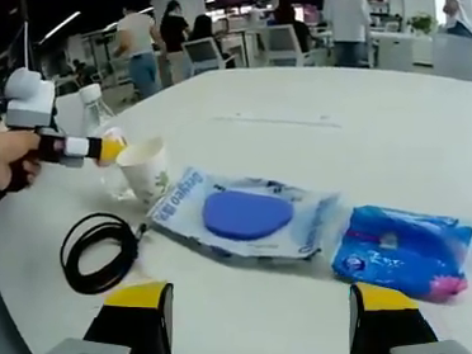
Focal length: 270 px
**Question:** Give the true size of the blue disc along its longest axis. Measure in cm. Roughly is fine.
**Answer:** 10 centimeters.

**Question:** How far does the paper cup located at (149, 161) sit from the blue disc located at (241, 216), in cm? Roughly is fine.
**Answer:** 13 centimeters.

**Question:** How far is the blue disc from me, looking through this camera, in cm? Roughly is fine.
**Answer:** 30 centimeters.

